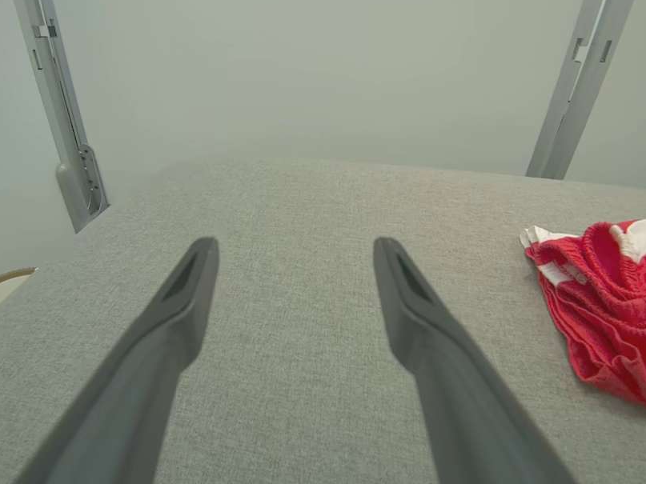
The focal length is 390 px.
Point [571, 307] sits 27.7 centimeters from the camera.
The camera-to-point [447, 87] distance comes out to 71.5 centimeters.
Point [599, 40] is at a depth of 65.6 centimeters.
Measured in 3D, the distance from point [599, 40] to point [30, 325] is 86.1 centimeters.
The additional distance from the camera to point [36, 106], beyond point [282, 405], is 43.0 centimeters.
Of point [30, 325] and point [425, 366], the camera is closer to point [425, 366].
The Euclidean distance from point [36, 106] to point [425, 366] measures 84.0 centimeters.
